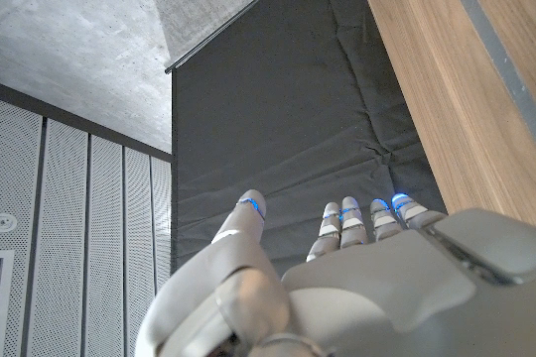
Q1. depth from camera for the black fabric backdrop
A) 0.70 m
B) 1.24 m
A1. A) 0.70 m

